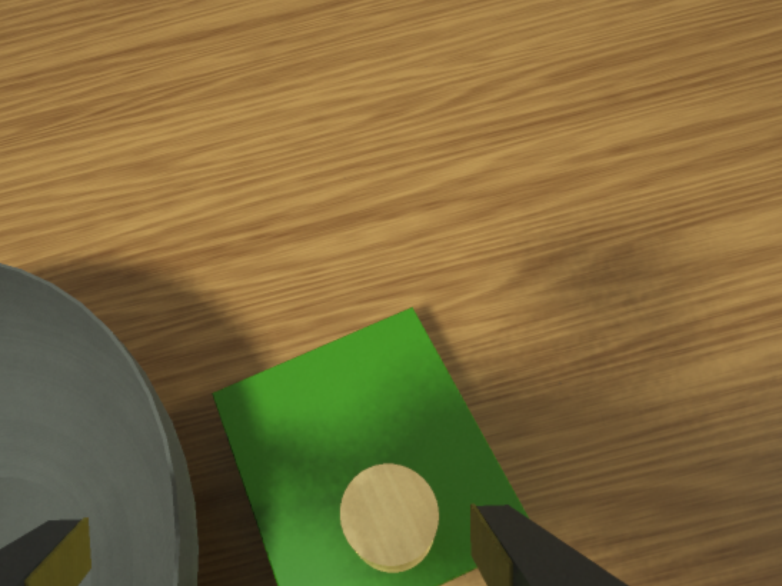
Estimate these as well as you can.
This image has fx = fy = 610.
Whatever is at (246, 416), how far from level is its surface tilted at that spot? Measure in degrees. 0 degrees
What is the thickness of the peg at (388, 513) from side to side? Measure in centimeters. 2.8 centimeters
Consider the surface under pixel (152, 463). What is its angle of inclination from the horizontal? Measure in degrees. 45 degrees
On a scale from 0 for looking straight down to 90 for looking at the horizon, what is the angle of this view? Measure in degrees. 28 degrees
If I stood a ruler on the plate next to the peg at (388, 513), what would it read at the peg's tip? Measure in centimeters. 3.0 centimeters
